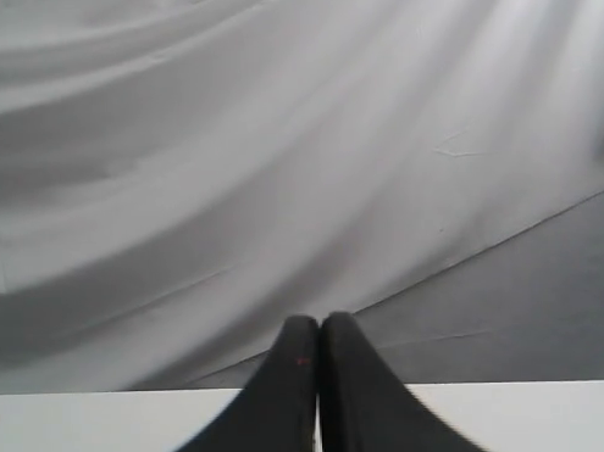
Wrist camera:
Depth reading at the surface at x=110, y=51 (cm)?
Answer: 115.8 centimetres
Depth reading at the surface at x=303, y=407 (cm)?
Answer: 8.2 centimetres
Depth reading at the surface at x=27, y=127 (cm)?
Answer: 116.3 centimetres
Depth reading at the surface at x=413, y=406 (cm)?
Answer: 8.3 centimetres
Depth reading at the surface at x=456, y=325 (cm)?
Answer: 129.2 centimetres
